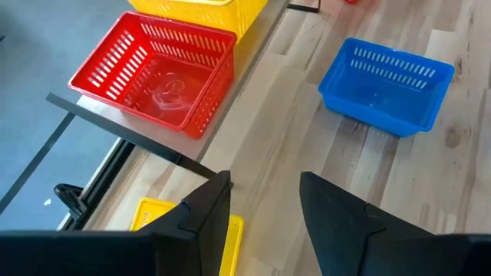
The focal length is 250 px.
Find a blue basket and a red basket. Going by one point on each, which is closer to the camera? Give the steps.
Blue basket: at (384, 85), depth ≈ 41.3 cm
Red basket: at (156, 71), depth ≈ 31.7 cm
Compare the depths: 31.7 < 41.3
Answer: red basket
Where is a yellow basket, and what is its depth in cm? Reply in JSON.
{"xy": [152, 207], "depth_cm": 36.0}
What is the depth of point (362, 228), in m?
0.06
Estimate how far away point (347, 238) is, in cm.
6.7
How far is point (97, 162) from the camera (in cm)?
46.0
